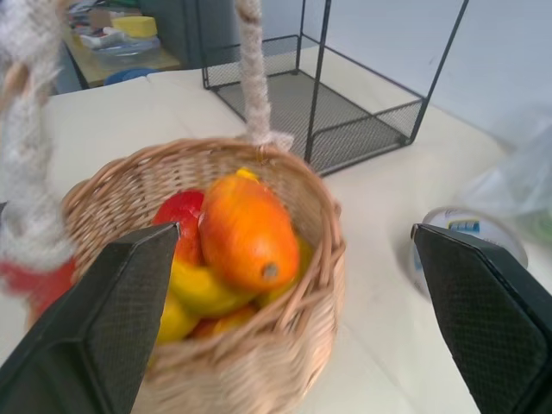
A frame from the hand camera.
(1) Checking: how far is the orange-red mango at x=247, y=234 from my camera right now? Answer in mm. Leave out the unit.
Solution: 186
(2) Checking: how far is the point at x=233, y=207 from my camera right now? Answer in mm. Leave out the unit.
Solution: 201
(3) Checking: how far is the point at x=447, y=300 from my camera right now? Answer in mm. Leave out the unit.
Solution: 83
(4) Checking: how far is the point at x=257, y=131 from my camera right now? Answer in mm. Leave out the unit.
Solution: 262
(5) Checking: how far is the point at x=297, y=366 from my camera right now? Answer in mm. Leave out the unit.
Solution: 174
